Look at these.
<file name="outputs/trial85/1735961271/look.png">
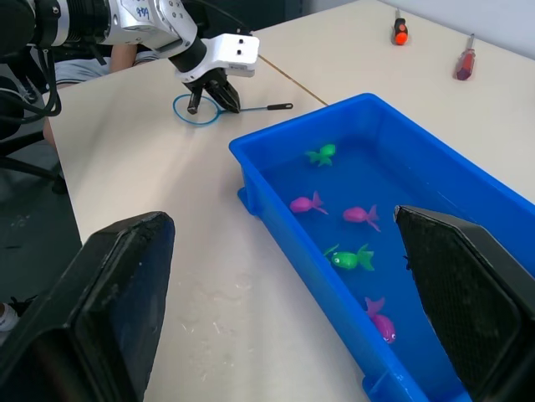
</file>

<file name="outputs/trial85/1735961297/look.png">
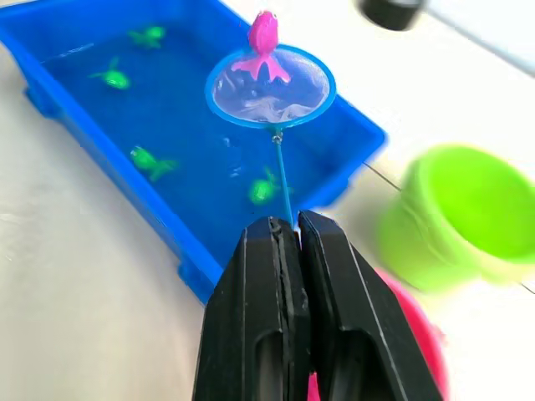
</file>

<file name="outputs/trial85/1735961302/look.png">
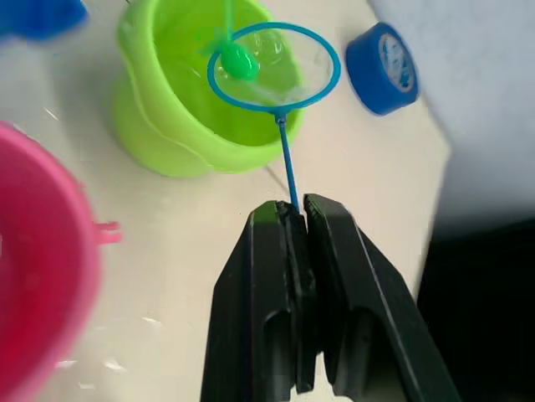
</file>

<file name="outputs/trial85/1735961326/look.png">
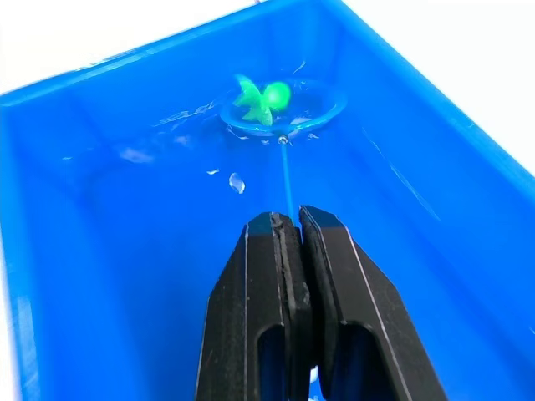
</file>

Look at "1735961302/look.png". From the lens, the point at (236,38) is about 17.7 cm away.
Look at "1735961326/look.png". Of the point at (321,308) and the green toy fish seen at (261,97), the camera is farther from the green toy fish seen at (261,97).
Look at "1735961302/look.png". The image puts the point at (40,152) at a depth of 12.9 cm.
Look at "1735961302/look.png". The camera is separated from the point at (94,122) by 22.3 cm.
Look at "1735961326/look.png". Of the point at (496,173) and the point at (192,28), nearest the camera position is the point at (496,173).
